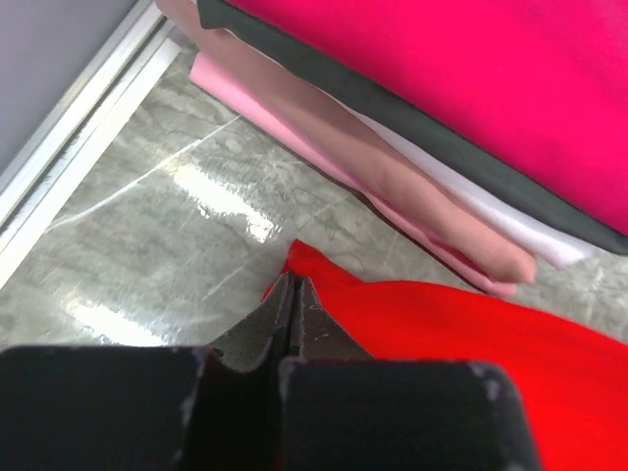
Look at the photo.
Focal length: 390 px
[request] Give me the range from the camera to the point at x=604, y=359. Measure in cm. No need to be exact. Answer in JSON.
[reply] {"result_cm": 27}
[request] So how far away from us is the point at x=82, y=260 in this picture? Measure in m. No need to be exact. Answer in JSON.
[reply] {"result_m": 0.21}
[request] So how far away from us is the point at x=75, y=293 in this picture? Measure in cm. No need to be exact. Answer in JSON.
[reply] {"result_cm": 21}
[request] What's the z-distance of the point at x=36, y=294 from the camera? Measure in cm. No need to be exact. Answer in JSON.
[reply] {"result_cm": 21}
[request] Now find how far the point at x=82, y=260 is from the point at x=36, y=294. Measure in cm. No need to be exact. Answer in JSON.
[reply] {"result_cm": 3}
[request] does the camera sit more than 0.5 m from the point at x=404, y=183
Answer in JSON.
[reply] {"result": false}
